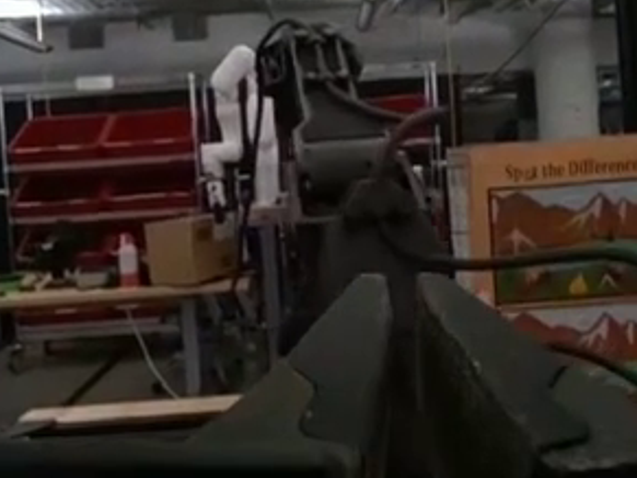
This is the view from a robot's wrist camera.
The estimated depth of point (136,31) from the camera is 198.2 inches.
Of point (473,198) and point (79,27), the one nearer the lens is point (473,198).
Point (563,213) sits 26.0 inches from the camera.
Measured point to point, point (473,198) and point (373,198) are 14.2 inches apart.
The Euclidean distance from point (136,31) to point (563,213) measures 191.3 inches.
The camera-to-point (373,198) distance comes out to 13.6 inches.
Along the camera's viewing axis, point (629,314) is 25.8 inches out.
